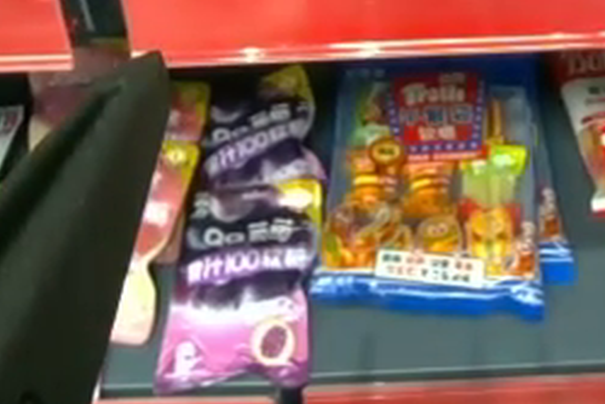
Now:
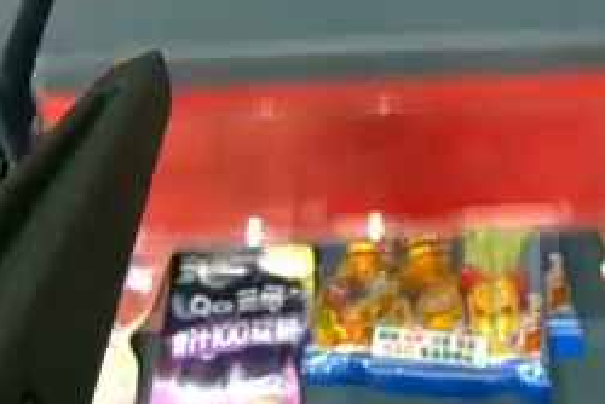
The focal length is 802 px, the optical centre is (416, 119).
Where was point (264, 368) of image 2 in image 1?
[275, 291]
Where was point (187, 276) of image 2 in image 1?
[201, 212]
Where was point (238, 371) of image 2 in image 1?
[249, 294]
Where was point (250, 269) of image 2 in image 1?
[260, 205]
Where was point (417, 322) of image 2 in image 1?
[418, 247]
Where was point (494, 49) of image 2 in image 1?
out of view
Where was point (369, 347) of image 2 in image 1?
[372, 269]
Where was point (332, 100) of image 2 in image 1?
out of view
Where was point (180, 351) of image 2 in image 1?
[195, 278]
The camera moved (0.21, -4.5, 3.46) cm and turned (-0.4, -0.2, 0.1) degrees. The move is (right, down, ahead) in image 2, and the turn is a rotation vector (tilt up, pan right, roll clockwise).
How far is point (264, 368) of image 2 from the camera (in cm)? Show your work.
Match in image 1: (275, 291)
Lens distortion: small
Corrected for the turn = (275, 291) rotated by (0.4, 0.2, -0.1) degrees = (278, 285)
Shift in y = 285 - 368 = -83 px
Pixels from centre = 285 - 119 = 166 px
Depth = (focal length · move down - pixels from centre · move ahead) / shift = (802 · (-4.5) - 166 · 3.46) / (-83) = (-3609 - 574.36) / (-83) = -4183.36 / (-83) = 50.4 cm
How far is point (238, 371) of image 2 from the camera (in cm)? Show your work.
Match in image 1: (249, 294)
Lens distortion: small
Corrected for the turn = (249, 294) rotated by (0.4, 0.2, -0.1) degrees = (252, 288)
Shift in y = 288 - 371 = -83 px
Pixels from centre = 288 - 119 = 169 px
Depth = (focal length · move down - pixels from centre · move ahead) / shift = (802 · (-4.5) - 169 · 3.46) / (-83) = (-3609 - 584.74) / (-83) = -4193.74 / (-83) = 50.5 cm
